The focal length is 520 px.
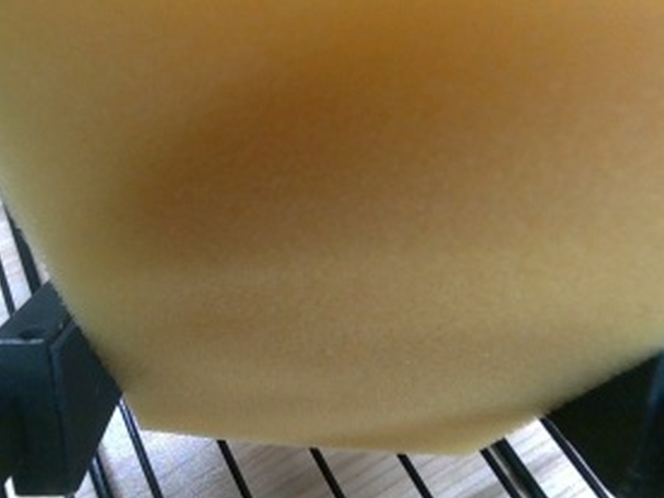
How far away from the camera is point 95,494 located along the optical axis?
0.141 m

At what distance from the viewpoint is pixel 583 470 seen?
157mm

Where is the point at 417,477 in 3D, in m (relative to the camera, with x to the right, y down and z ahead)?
(0.024, 0.065, 0.153)

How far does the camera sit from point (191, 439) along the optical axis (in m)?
0.151

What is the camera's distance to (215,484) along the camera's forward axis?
146 mm

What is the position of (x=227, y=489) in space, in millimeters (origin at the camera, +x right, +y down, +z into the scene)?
(-30, 69, 146)

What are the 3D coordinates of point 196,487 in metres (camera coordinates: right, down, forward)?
(-0.039, 0.068, 0.145)

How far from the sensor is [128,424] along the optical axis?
150 millimetres

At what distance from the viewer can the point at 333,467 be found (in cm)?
15.2

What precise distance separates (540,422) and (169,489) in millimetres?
111

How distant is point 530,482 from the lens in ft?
0.509

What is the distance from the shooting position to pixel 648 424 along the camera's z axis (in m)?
0.072

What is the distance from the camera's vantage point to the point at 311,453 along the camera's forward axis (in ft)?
0.504
